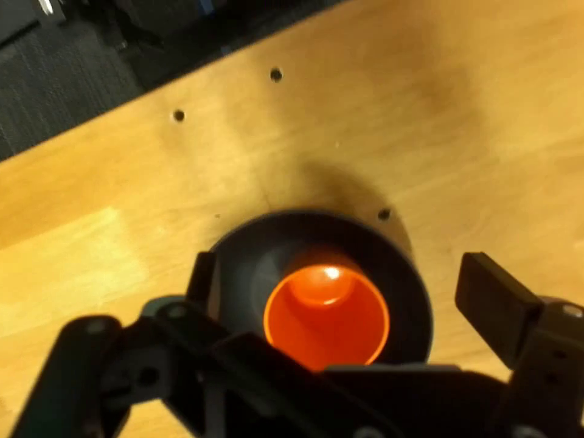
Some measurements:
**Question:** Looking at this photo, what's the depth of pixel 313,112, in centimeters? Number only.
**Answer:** 33.5

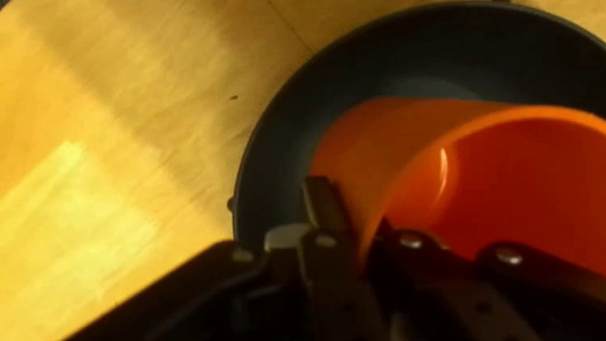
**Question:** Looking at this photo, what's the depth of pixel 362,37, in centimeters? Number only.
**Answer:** 22.9

